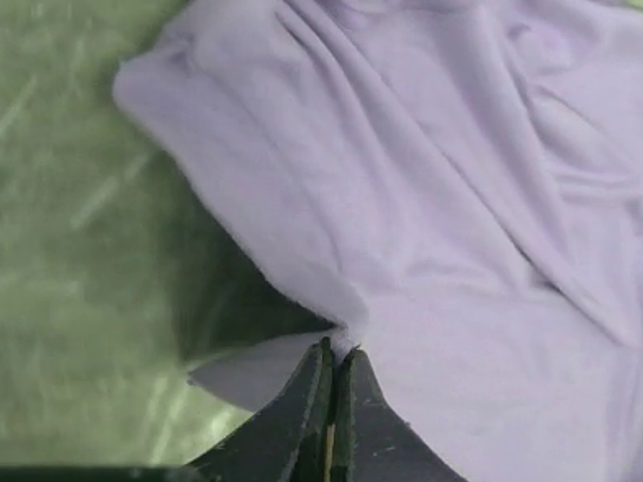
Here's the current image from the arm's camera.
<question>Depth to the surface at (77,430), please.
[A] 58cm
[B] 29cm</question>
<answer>[B]</answer>
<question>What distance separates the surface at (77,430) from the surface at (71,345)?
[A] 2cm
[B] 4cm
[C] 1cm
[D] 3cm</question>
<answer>[B]</answer>
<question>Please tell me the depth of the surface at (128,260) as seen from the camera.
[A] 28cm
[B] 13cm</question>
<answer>[A]</answer>
